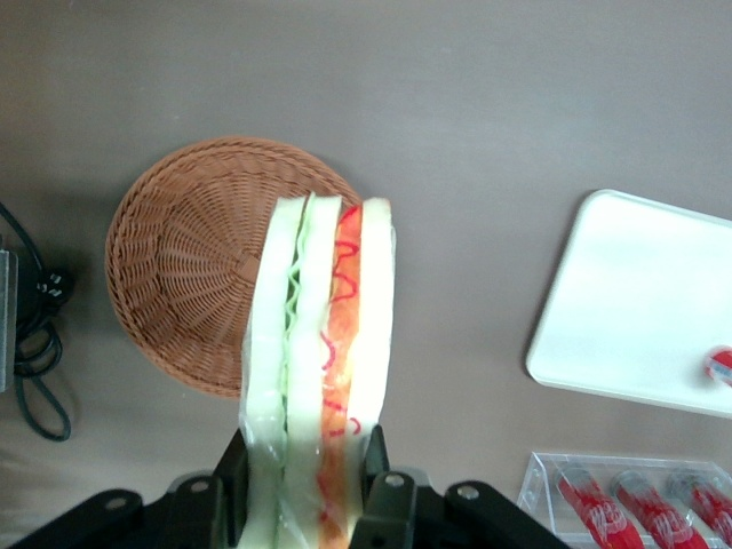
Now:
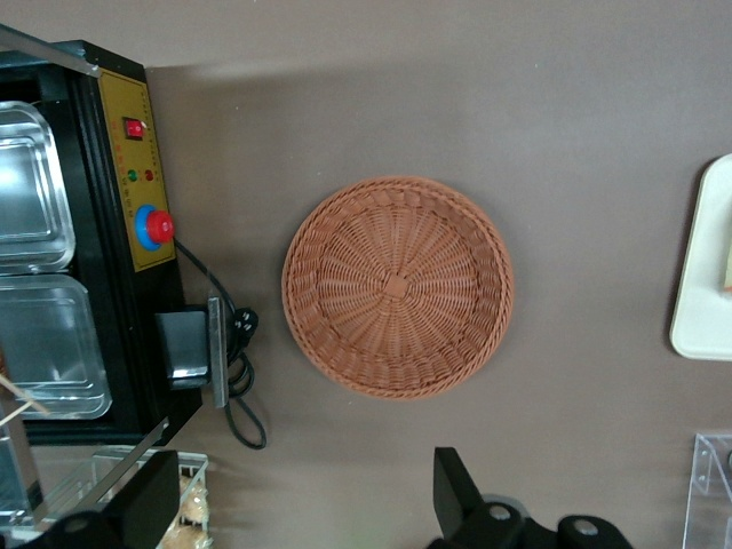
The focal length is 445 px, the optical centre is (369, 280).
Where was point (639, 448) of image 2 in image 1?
[481, 464]
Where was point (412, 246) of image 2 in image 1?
hidden
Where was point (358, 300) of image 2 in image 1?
[206, 279]
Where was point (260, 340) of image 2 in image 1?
[76, 310]
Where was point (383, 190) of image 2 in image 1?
[251, 154]
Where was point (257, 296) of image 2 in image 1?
[78, 256]
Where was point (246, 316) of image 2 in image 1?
[56, 278]
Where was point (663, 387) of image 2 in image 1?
[513, 407]
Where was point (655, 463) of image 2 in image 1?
[493, 479]
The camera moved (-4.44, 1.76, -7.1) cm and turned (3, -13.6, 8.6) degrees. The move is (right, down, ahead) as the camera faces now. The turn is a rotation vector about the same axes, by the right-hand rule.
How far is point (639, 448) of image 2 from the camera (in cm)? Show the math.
In image 1: (481, 464)
Lens distortion: small
Corrected for the turn = (481, 464) rotated by (-3, 13.6, -8.6) degrees = (640, 483)
Shift in y = 483 - 448 = 35 px
Pixels from centre = 483 - 280 = 203 px
Depth = (focal length * move down - pixels from centre * move ahead) / shift = (445 * 1.76 - 203 * (-7.1)) / 35 = (783.2 - (-1441.3)) / 35 = 2224.5 / 35 = 63.6 cm
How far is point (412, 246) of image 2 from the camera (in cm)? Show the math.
In image 1: hidden, so can't triangulate
Depth by eye: about 58.5 cm
